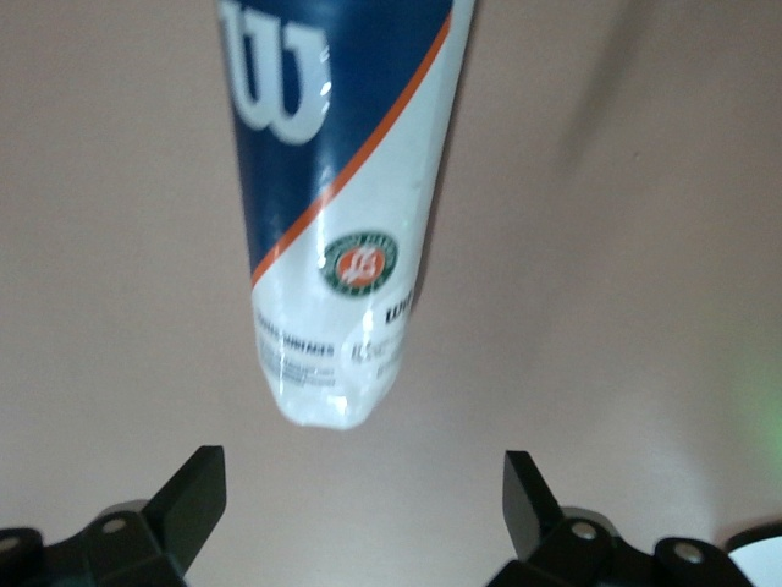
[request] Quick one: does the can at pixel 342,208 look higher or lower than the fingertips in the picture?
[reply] higher
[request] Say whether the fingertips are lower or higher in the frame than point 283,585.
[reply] higher
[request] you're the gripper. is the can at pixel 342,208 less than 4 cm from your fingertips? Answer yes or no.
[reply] no
